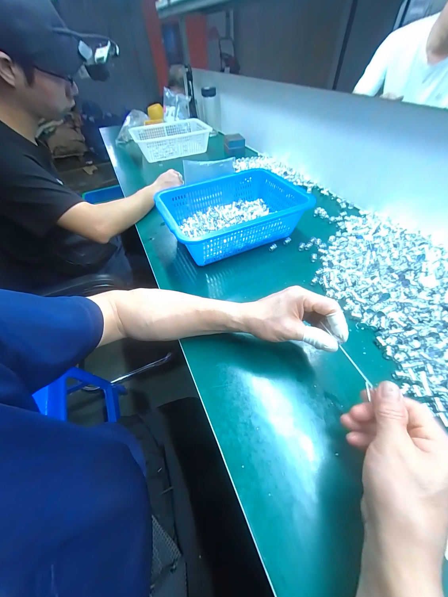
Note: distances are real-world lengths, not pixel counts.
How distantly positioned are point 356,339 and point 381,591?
26.6 cm

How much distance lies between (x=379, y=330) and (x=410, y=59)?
1.376 meters

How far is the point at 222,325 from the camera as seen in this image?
1.036ft

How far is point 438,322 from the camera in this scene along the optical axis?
0.324 meters

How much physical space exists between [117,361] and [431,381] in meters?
1.149

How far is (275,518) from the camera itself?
22.9 cm

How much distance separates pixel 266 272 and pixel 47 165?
548 millimetres

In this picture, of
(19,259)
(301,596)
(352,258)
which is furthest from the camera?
(19,259)

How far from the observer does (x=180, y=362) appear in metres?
1.124

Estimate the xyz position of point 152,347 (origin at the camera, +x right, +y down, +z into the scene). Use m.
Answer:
(-0.363, 0.247, 1.121)

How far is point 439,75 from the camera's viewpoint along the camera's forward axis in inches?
37.74

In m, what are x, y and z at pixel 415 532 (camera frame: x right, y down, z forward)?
(0.133, 0.162, 0.154)

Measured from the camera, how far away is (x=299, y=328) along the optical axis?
0.277 m

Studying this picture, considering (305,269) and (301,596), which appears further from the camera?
(305,269)

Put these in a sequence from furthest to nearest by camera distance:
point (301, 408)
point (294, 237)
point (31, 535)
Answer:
1. point (294, 237)
2. point (301, 408)
3. point (31, 535)

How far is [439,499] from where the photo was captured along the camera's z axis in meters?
0.163

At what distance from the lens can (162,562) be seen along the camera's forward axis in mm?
310

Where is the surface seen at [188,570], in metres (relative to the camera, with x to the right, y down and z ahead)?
(-0.052, 0.402, 0.329)

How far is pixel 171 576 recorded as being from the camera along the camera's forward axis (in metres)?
0.309

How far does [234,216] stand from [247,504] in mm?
514

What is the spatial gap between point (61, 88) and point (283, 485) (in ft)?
2.684

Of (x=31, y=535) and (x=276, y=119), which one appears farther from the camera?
(x=276, y=119)

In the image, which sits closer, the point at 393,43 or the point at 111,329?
the point at 111,329
